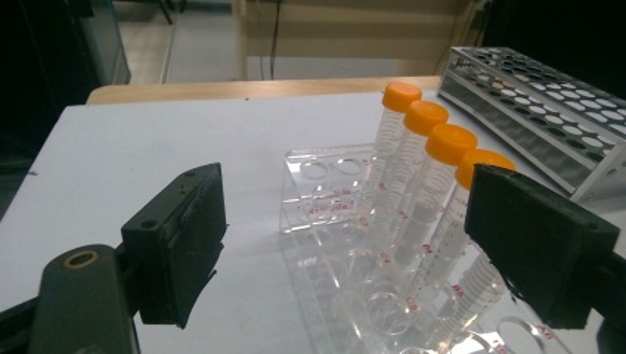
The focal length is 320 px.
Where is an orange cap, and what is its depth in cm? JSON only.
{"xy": [403, 92], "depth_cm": 17.8}
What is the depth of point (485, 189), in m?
0.092
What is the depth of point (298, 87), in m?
0.507
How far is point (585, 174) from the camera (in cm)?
30.2
